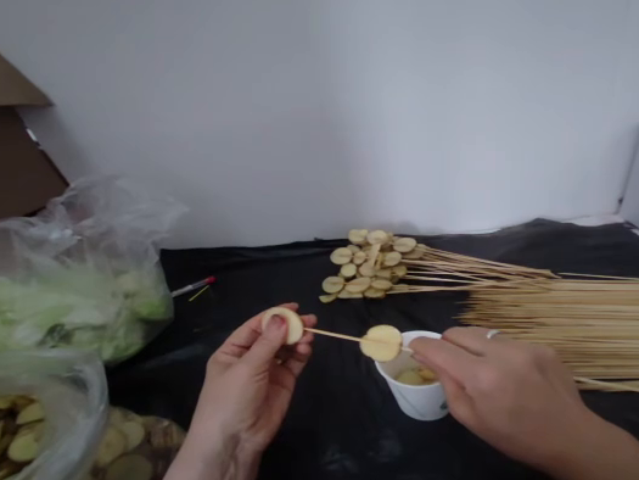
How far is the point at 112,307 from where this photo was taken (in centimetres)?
45.5

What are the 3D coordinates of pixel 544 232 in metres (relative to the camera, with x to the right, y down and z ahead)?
(0.388, -0.017, 0.613)

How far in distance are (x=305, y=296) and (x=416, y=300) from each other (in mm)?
169

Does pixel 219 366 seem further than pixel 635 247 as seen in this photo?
No

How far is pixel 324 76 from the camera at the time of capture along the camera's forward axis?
640 mm

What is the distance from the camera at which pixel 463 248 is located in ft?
2.043

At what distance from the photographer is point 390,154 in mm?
652

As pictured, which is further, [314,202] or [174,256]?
[174,256]

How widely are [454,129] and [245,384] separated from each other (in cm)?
58.7

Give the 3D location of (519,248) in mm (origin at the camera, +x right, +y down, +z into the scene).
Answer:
(324, 18, 578)

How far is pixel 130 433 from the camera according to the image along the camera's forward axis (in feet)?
1.099

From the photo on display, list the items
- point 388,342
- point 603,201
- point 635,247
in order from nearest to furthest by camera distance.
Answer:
point 388,342, point 635,247, point 603,201

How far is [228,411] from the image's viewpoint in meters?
0.257

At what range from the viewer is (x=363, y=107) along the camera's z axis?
0.637 meters

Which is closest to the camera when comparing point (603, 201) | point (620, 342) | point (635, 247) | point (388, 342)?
point (388, 342)

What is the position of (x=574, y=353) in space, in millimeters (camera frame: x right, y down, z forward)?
(265, 156, 364)

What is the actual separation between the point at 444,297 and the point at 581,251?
25.3 centimetres

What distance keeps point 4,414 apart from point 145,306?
180 mm

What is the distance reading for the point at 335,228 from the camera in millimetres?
708

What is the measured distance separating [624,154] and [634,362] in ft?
1.565

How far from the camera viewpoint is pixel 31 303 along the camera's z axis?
42.1cm

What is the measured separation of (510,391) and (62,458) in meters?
0.279

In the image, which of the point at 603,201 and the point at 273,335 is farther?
the point at 603,201
